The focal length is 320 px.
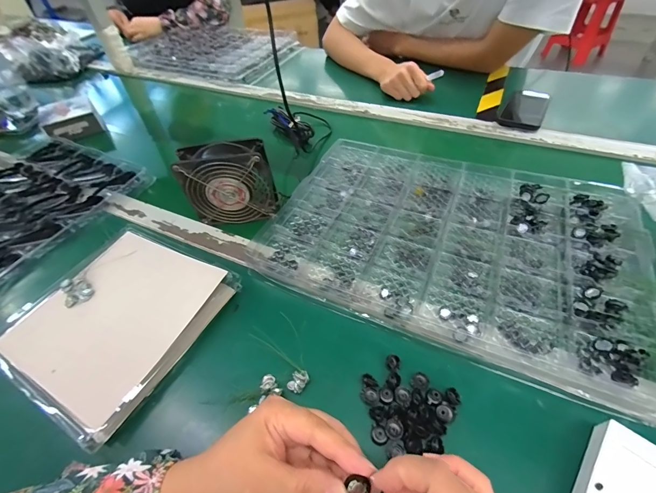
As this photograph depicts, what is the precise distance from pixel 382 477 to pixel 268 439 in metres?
0.076

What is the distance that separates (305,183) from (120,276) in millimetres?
283

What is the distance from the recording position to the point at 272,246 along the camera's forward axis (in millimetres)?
427

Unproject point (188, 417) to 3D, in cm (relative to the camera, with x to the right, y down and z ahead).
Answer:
(-13.8, 16.8, 31.4)

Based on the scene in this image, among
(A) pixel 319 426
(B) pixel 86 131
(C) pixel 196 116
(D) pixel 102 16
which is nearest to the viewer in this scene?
(A) pixel 319 426

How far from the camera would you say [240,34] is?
1.038 metres

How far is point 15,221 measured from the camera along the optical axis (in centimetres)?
51.5

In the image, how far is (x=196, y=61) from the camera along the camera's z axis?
95.1 centimetres

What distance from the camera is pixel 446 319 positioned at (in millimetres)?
345

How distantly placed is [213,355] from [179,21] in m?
1.379

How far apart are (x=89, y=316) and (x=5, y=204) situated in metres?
0.350

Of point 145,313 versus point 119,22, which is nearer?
point 145,313

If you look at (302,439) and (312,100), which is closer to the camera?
(302,439)

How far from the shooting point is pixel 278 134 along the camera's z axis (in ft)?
2.355

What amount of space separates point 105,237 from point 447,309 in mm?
478

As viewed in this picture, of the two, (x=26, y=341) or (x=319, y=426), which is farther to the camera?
(x=26, y=341)

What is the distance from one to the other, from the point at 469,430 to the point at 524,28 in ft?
2.631

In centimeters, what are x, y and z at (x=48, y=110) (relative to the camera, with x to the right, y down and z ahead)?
(-65.9, -32.0, 75.2)

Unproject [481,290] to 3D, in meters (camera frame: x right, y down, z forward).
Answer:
(0.177, 0.051, 0.368)

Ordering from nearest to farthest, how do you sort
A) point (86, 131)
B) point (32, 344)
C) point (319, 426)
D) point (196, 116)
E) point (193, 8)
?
point (319, 426), point (32, 344), point (86, 131), point (193, 8), point (196, 116)

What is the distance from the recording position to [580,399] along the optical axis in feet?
0.963

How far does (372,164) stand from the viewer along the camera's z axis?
0.536m

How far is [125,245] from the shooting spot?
1.434 ft
